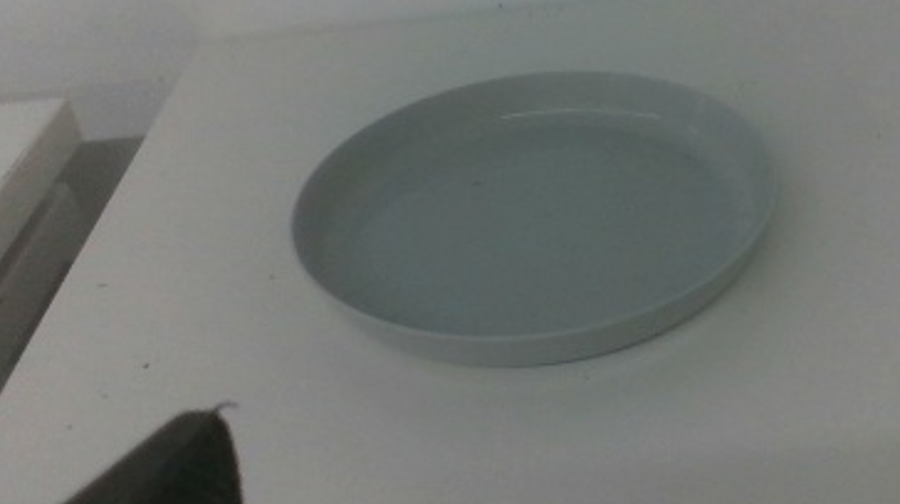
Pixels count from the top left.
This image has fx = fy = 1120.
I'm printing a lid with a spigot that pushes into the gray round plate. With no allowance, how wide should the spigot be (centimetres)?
17.7
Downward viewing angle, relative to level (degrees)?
35
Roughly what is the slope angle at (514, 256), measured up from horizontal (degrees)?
0
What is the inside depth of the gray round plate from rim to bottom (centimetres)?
1.6
